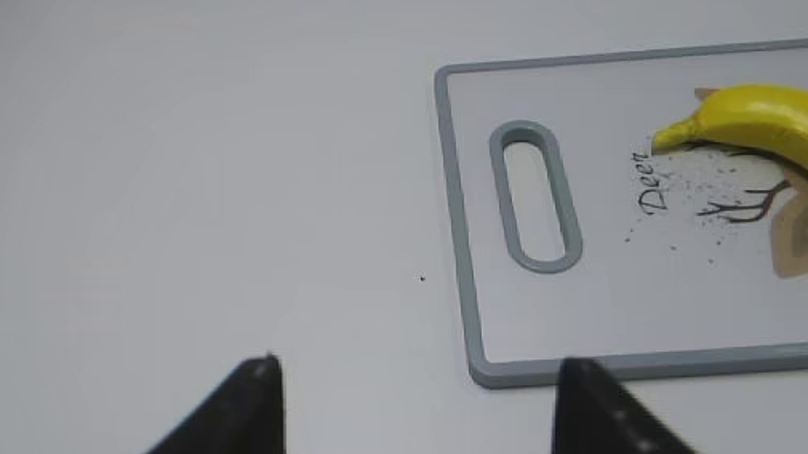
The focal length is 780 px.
Question: How far away along the pointing direction is the banana from the gripper fingertips, in mm? Roughly is fine.
Answer: 325 millimeters.

Question: In which direction and by how much should the end effector translate sideways to align with the banana, in mm? Roughly is fine.
Answer: Right: 209 millimeters.

